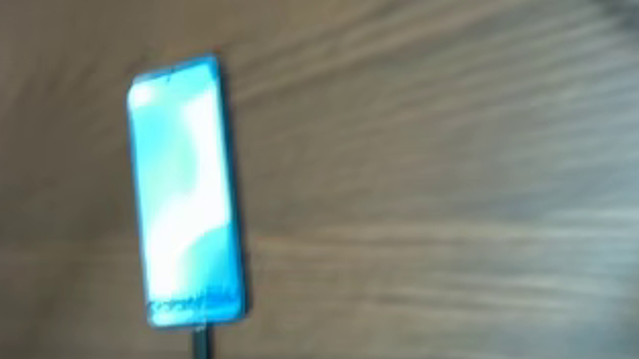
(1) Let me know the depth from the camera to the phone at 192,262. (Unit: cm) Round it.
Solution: approx. 40 cm
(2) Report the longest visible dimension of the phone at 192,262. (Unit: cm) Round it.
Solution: approx. 16 cm
